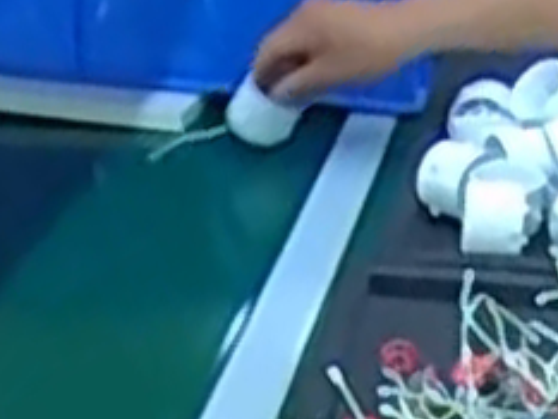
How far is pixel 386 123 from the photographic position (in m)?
1.307

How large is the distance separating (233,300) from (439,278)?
13.21 inches

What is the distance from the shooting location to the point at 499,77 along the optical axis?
4.060 ft

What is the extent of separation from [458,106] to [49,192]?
0.352m

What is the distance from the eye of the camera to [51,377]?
1.205 m

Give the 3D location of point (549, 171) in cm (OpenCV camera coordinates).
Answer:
(18.2, -2.6, 107.3)

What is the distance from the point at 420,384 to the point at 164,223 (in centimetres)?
40.9

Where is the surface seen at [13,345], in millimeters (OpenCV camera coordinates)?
(-194, 100, 1166)

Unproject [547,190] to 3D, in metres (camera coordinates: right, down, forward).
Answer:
(0.177, -0.013, 1.054)

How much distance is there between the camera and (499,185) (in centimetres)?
104.9

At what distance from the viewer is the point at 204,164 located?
1.255m

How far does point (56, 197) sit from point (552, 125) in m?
0.432

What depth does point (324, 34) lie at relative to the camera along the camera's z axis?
123.2 cm

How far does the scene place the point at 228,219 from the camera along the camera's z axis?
1.272 meters

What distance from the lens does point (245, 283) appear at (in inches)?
51.60

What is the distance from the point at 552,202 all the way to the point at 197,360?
378mm

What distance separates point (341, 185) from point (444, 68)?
0.442 ft

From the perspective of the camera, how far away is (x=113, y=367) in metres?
1.245
